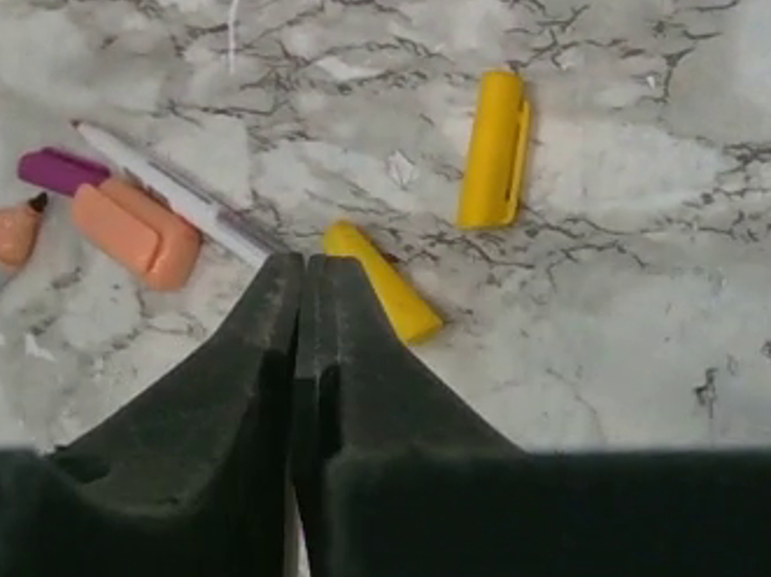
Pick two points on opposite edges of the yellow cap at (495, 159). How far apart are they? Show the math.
Real size: about 4.0 cm
Endpoints: (484, 226), (511, 72)
Size in pixels = sqrt((511 - 484)^2 + (226 - 72)^2) = 156 px
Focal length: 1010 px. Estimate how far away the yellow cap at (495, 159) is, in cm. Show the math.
Depth = focal length * real size / size in pixels = 1010 * 4.0 / 156 = 25.9 cm
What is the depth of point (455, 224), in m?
0.272
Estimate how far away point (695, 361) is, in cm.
23.3
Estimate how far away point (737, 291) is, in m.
0.230
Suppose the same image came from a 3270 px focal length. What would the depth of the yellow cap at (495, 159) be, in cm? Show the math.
Depth = focal length * real size / size in pixels = 3270 * 4.0 / 156 = 83.8 cm
